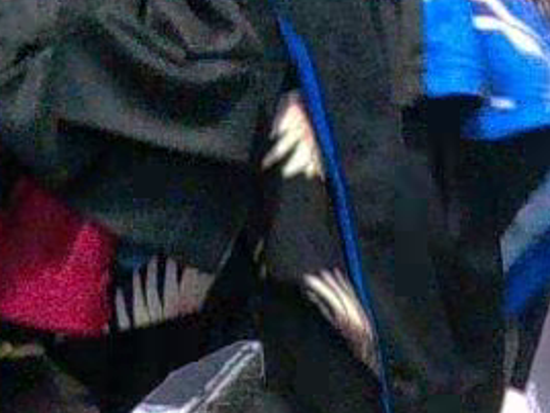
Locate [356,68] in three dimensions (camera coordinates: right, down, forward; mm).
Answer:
(37, -62, 379)

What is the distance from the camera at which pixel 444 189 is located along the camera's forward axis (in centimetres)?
40.5

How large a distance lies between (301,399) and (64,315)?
5.13 inches

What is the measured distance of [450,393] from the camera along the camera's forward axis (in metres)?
0.425

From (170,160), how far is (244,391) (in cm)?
25.8

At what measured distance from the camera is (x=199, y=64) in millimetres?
338

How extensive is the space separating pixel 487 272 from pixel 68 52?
224mm

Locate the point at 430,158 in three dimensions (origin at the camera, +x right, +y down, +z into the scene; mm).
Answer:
(75, -23, 396)

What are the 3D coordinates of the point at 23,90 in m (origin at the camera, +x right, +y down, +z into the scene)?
(-0.095, -0.044, 0.342)

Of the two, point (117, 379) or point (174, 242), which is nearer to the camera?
point (174, 242)

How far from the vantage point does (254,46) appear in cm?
34.4

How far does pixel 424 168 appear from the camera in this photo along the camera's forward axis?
0.393 m

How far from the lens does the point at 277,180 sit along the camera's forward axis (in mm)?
383

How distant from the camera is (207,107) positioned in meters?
0.341

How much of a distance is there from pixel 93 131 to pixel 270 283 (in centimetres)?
11.2

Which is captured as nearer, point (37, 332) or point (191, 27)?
point (191, 27)

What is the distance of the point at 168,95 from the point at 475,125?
15.2 cm

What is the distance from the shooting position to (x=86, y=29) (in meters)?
0.333

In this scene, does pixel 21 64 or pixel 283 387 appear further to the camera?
pixel 283 387

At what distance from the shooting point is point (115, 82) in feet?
1.105

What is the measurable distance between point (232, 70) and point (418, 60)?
99 mm
